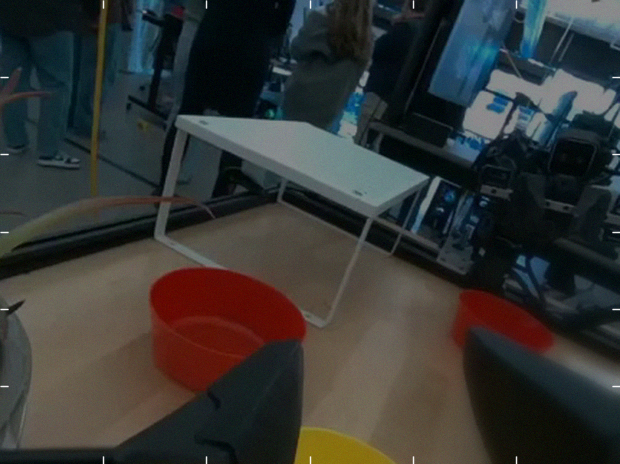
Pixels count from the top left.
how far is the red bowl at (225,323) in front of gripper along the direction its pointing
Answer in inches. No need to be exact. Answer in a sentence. The approach depth from the fingertips to the red bowl at (225,323) is about 10 in.
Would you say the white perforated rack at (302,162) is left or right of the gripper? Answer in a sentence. With respect to the fingers, the white perforated rack at (302,162) is located on the left.
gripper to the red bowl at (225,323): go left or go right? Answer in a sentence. With respect to the fingers, the red bowl at (225,323) is located on the left.
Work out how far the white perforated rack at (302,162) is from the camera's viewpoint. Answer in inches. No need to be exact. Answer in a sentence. Measured from the camera, the white perforated rack at (302,162) is 18 in away.
